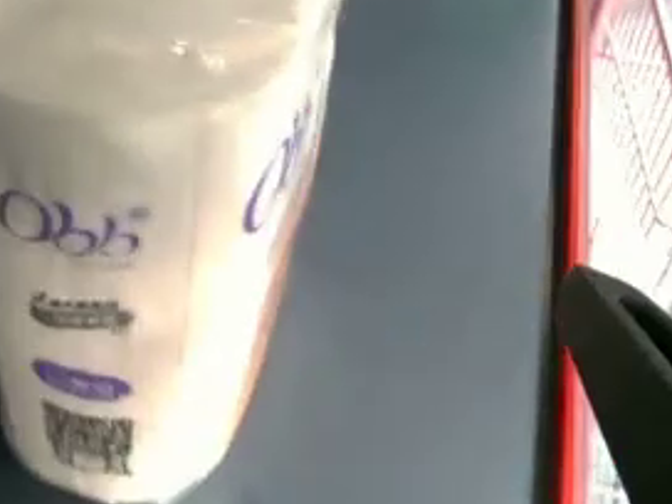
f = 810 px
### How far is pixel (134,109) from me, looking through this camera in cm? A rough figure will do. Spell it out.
thirteen centimetres

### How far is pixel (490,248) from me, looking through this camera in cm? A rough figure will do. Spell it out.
thirty-two centimetres

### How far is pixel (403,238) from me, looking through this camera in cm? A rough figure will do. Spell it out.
thirty-two centimetres

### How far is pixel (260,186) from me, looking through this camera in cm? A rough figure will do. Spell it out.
fifteen centimetres

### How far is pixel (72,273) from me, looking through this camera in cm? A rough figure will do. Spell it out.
fifteen centimetres

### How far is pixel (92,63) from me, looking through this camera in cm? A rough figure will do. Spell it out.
thirteen centimetres

